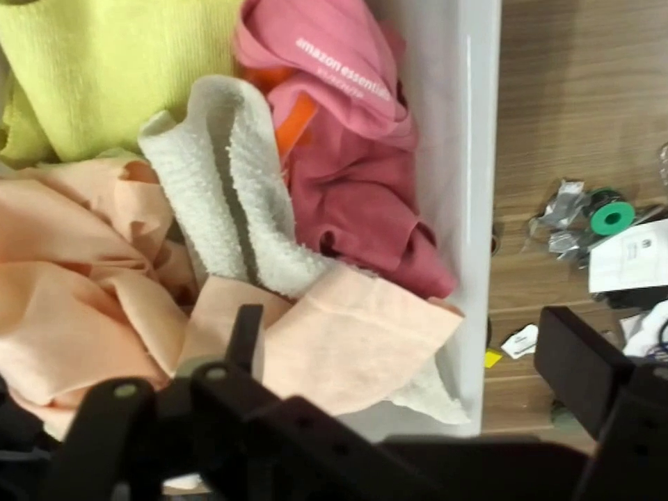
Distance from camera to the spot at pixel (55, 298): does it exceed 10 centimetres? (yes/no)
yes
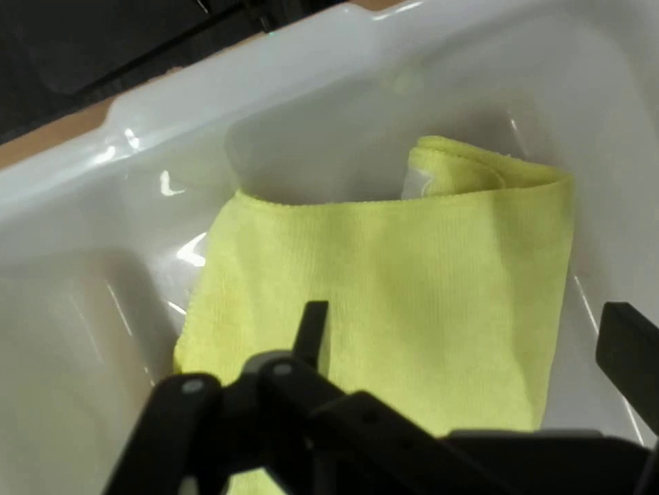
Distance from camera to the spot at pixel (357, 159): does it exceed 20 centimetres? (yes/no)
yes
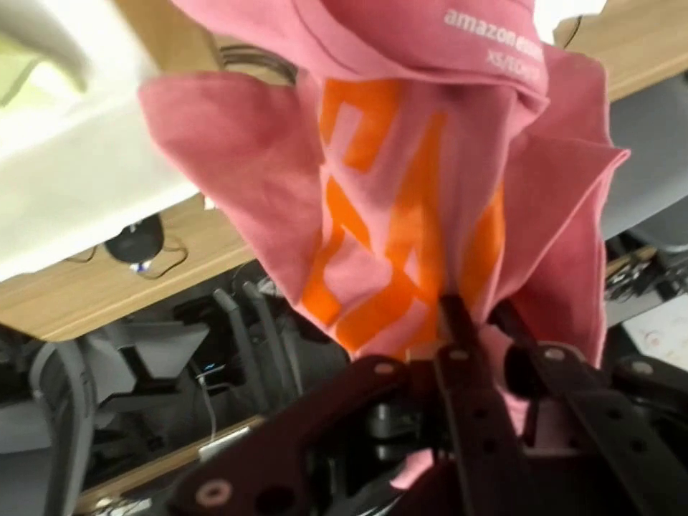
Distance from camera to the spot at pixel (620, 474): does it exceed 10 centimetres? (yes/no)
no
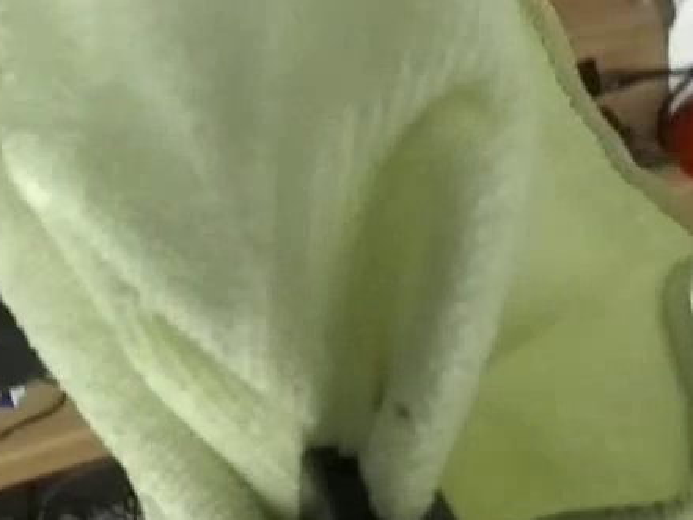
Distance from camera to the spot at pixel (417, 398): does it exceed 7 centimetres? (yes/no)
yes
